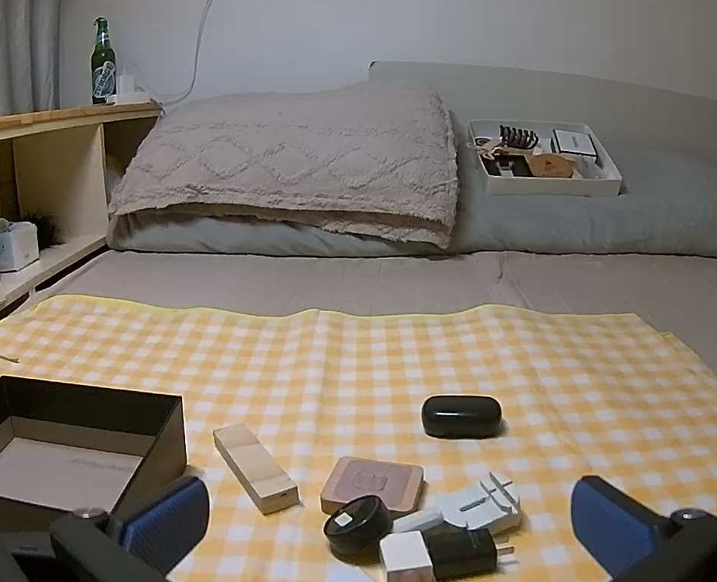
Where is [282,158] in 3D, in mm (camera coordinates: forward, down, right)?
(1072, -260, -150)

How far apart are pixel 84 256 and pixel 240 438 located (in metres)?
0.77

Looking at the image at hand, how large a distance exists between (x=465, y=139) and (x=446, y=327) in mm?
635

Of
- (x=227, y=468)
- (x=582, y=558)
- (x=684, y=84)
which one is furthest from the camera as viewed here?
(x=684, y=84)

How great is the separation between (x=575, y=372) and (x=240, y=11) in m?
1.21

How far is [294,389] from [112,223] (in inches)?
28.31

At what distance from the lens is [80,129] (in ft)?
3.53

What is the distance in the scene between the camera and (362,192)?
105.7cm

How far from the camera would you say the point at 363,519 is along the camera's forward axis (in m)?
0.36

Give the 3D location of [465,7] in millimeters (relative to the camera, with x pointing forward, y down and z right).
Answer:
(1290, -731, 258)

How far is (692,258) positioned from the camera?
1088 mm

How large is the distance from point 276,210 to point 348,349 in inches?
18.17

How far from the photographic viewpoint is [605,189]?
113.1 centimetres

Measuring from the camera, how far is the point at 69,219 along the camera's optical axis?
1.13 meters

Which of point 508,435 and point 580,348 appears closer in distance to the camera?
point 508,435

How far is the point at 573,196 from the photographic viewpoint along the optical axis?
113.4 cm

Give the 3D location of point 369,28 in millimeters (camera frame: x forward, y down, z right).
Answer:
(1320, -669, 18)

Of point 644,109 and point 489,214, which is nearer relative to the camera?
point 489,214

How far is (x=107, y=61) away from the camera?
4.277 feet

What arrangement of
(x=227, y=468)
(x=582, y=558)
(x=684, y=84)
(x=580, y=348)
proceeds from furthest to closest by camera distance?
1. (x=684, y=84)
2. (x=580, y=348)
3. (x=227, y=468)
4. (x=582, y=558)

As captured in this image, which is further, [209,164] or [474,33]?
[474,33]

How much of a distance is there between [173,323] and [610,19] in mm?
1310

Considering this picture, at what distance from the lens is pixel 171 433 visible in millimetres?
423
